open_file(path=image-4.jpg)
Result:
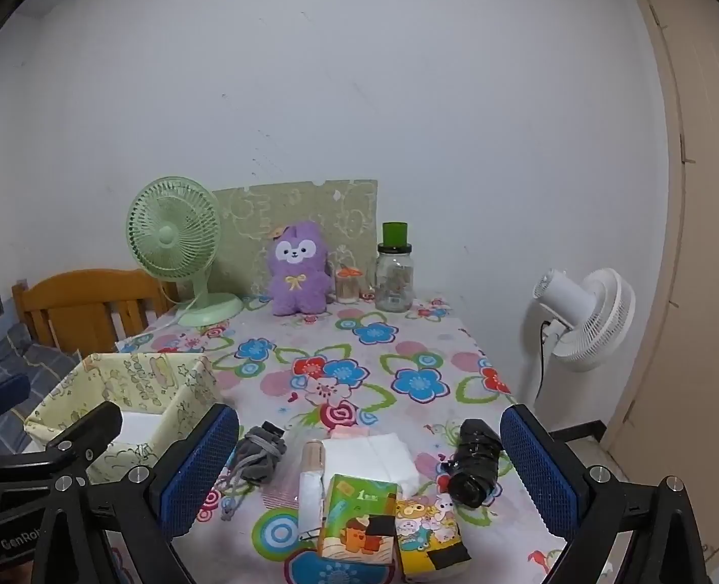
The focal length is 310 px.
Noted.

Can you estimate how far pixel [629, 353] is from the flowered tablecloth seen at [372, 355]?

1.159 m

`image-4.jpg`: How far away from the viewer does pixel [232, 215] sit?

0.735 m

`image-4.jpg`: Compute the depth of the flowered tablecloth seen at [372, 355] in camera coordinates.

0.493 m

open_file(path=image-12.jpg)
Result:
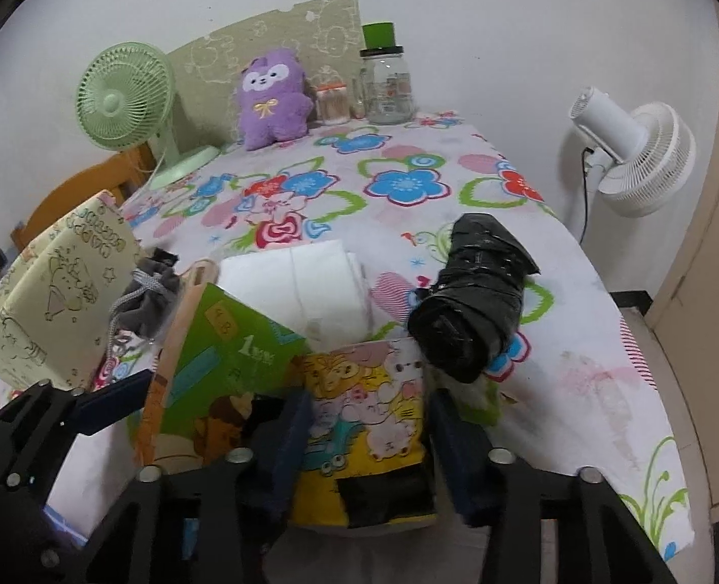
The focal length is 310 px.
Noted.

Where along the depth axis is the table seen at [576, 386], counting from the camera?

0.118 m

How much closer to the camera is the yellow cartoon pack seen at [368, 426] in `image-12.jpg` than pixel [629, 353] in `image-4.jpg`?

0.796 m

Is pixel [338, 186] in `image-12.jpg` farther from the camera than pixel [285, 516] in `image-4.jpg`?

yep

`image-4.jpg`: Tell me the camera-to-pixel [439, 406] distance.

0.368 m

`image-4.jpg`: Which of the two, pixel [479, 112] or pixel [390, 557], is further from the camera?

pixel [479, 112]

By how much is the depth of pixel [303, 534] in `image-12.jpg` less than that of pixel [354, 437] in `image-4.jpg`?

0.218 m

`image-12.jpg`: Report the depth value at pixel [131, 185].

0.669 m

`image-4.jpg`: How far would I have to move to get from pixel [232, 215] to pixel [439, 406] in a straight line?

0.656 m

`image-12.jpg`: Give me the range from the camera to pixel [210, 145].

0.577 m

